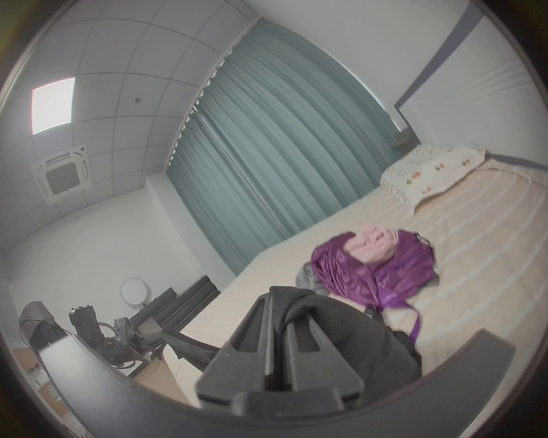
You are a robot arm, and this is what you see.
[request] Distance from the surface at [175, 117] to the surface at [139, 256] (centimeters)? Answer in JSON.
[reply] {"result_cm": 247.1}
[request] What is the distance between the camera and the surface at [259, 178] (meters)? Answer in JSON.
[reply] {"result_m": 1.828}
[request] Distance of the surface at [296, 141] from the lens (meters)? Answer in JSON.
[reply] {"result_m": 1.464}
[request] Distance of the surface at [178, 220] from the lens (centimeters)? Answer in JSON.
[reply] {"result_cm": 256.7}
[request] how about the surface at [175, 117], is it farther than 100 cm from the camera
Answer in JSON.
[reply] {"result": true}
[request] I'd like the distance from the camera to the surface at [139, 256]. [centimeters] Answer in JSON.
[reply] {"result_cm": 204.5}
